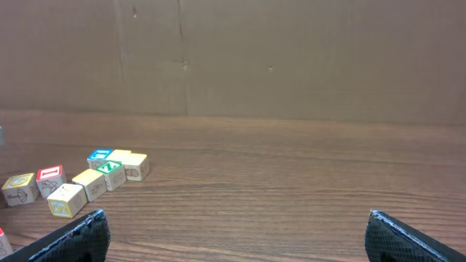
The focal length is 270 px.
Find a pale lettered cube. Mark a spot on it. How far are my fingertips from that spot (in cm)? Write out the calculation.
Where the fingertips would meet: pixel (234, 225), depth ≈ 9.5 cm
Pale lettered cube: pixel (67, 199), depth ≈ 33.3 cm
Forward = object depth - fingertip depth = 33.3 - 9.5 = 23.8 cm
Right of the fingertips ≈ -21.2 cm
Down from the fingertips ≈ 5.6 cm
Total distance = √(forward² + right² + down²) = √(23.8² + (-21.2)² + 5.6²) = 32.4 cm
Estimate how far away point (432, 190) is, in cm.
39.2
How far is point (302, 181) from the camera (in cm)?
41.2
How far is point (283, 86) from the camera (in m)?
0.59
